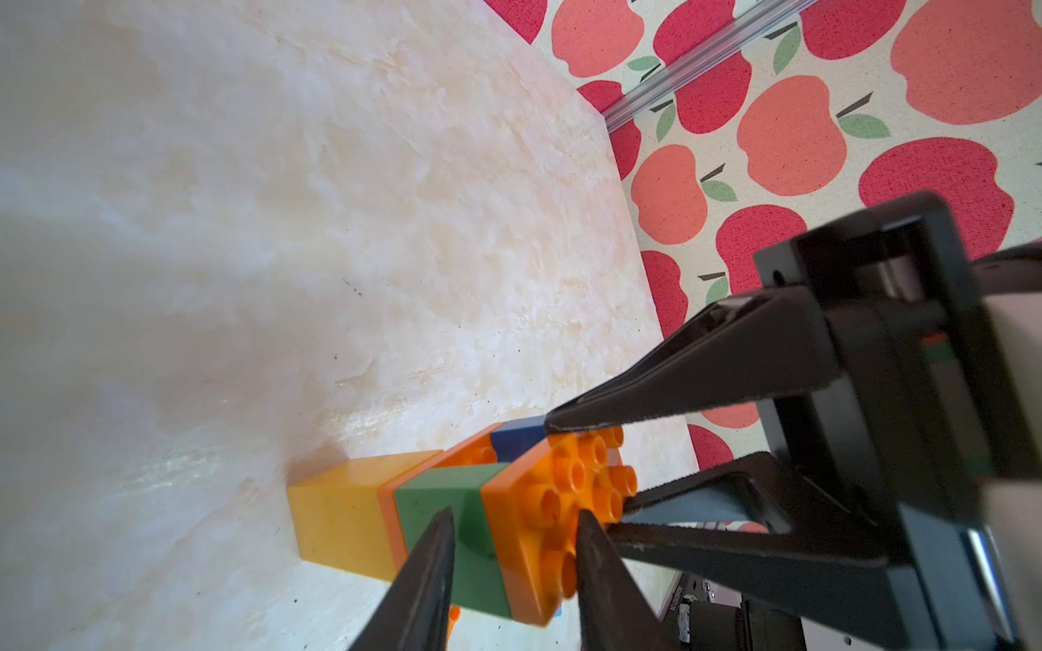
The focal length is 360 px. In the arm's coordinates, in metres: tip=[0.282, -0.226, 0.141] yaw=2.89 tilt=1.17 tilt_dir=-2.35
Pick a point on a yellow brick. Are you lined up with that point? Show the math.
Yellow brick: at (338, 521)
Where the gripper would land if lowered straight down: (388, 519)
Error right in the picture: about -0.004 m
Error up in the picture: about -0.001 m
Picture right, in the arm's axes = (cos(yaw), sin(yaw)) = (cos(2.89), sin(2.89)) = (-0.969, 0.249)
Picture up, in the arm's axes = (-sin(yaw), cos(yaw)) = (-0.249, -0.969)
Move = error right * picture right + error up * picture up = -0.004 * (-0.969, 0.249) + (-0.001) * (-0.249, -0.969) = (0.004, 0.000) m
Goal = tip + move = (0.282, -0.226) + (0.004, 0.000) = (0.286, -0.226) m
Length of the move = sqrt(0.004^2 + 0.000^2) = 0.004 m
Lined up (within 0.02 m)? 0.004 < 0.02, so yes
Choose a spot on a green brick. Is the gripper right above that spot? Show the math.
Green brick: at (446, 486)
Where the gripper would land if lowered straight down: (388, 519)
Error right in the picture: about -0.009 m, ignoring height (the point only appears right of the landing spot because of the viewpoint)
Error up in the picture: about 0.009 m
Picture right, in the arm's axes = (cos(yaw), sin(yaw)) = (cos(2.89), sin(2.89)) = (-0.969, 0.249)
Picture up, in the arm's axes = (-sin(yaw), cos(yaw)) = (-0.249, -0.969)
Move = error right * picture right + error up * picture up = -0.009 * (-0.969, 0.249) + 0.009 * (-0.249, -0.969) = (0.006, -0.011) m
Goal = tip + move = (0.282, -0.226) + (0.006, -0.011) = (0.288, -0.237) m
Length of the move = sqrt(0.006^2 + (-0.011)^2) = 0.013 m
Lined up (within 0.02 m)? 0.013 < 0.02, so yes
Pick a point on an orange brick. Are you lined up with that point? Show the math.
Orange brick: at (562, 478)
Where the gripper would land if lowered straight down: (388, 519)
Error right in the picture: about 0.011 m
Error up in the picture: about 0.011 m
Picture right, in the arm's axes = (cos(yaw), sin(yaw)) = (cos(2.89), sin(2.89)) = (-0.969, 0.249)
Picture up, in the arm's axes = (-sin(yaw), cos(yaw)) = (-0.249, -0.969)
Move = error right * picture right + error up * picture up = 0.011 * (-0.969, 0.249) + 0.011 * (-0.249, -0.969) = (-0.013, -0.008) m
Goal = tip + move = (0.282, -0.226) + (-0.013, -0.008) = (0.269, -0.234) m
Length of the move = sqrt((-0.013)^2 + (-0.008)^2) = 0.015 m
Lined up (within 0.02 m)? 0.015 < 0.02, so yes
